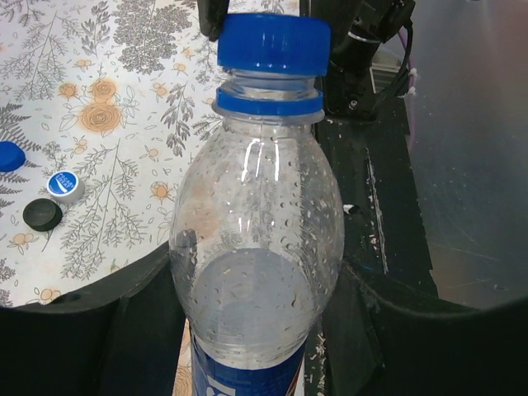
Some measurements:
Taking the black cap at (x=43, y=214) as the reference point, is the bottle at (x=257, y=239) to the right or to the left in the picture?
right
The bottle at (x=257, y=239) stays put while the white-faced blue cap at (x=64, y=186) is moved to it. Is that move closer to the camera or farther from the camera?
closer
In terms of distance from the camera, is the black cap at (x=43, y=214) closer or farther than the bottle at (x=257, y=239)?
farther
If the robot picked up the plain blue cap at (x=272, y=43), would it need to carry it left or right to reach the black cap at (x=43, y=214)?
left
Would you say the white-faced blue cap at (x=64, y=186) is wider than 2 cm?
yes
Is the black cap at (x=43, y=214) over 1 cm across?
yes
